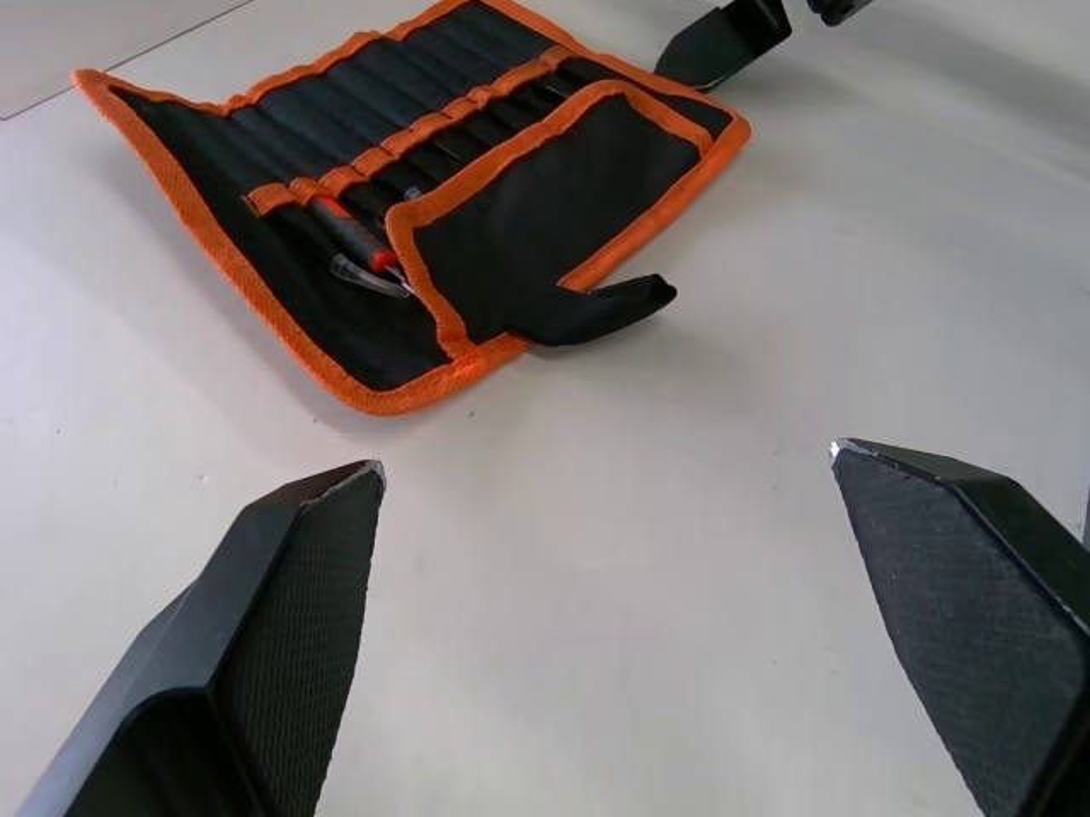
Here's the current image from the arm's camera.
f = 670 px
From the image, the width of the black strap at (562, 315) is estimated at 0.6 inches.
